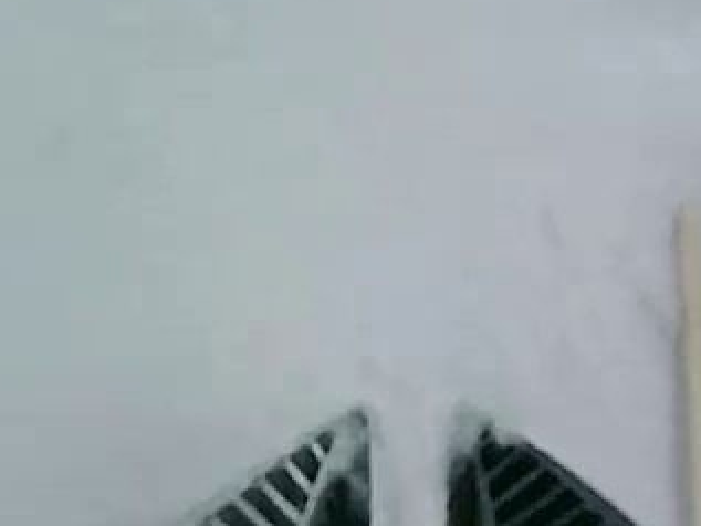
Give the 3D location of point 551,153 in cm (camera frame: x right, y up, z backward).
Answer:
(5.3, 2.9, -26.2)

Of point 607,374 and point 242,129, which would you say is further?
point 242,129

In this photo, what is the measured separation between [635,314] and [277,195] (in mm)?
110

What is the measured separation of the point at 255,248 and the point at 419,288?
0.173 ft

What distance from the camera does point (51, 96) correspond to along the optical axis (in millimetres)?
348

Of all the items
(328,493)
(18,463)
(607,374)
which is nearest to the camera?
(328,493)

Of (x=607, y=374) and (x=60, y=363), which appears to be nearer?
(x=607, y=374)

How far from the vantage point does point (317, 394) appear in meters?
0.262

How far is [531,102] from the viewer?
0.890ft

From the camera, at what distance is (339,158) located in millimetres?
289

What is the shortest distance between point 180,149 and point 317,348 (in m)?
0.087

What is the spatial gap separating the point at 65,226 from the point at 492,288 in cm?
14.2

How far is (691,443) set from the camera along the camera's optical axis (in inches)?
8.67

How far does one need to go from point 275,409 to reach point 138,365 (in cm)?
4.7

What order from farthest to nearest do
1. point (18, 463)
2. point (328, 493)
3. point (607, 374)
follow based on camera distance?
point (18, 463) > point (607, 374) > point (328, 493)

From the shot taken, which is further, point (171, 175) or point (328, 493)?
point (171, 175)

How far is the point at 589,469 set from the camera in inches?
8.91

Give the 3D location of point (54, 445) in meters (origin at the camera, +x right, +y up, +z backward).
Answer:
(-0.082, -0.051, -0.287)

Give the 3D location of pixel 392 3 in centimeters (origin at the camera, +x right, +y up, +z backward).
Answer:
(1.3, 8.0, -30.7)

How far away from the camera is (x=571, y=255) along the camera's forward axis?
0.248m

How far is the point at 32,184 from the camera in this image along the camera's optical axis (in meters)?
0.332

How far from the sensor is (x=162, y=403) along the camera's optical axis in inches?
10.98

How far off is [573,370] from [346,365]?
0.196 ft
